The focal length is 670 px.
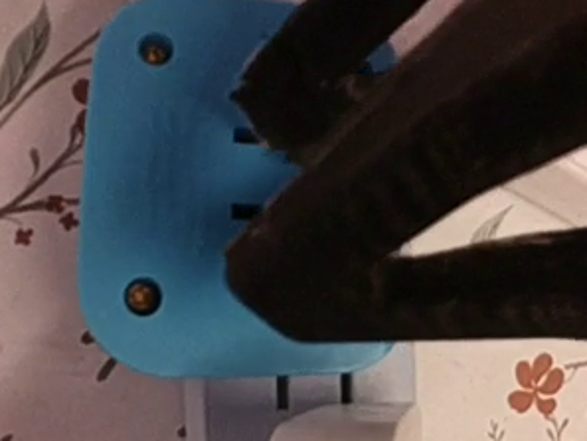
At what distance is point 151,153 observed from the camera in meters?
0.105

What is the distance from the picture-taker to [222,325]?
0.334 ft

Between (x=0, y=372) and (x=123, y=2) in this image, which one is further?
(x=123, y=2)

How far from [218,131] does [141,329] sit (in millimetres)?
34

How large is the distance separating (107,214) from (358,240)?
5.2 cm

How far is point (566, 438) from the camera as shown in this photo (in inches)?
6.71

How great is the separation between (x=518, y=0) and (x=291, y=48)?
4.9 cm

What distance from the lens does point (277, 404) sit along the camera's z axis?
14.0 centimetres

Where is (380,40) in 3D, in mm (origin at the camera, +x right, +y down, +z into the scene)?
(11, -24, 89)

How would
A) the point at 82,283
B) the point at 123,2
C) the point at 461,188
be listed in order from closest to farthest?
1. the point at 461,188
2. the point at 82,283
3. the point at 123,2

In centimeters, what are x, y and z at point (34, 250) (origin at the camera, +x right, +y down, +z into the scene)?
(-5.5, 0.5, 13.7)

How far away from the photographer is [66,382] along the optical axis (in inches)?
5.31

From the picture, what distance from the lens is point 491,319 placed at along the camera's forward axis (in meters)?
0.069

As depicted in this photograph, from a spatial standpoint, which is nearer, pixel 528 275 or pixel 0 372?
pixel 528 275

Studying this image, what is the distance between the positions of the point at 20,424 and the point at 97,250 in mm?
56

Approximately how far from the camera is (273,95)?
95 mm

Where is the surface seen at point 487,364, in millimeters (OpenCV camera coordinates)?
(50, 37, 166)

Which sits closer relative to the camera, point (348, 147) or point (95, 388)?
point (348, 147)

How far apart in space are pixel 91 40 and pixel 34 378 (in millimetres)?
75

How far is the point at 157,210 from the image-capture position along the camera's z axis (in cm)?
10.4

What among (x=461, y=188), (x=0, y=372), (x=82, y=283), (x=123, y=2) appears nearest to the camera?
(x=461, y=188)

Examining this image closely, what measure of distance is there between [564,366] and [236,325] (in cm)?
11.3

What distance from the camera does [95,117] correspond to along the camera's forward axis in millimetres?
103
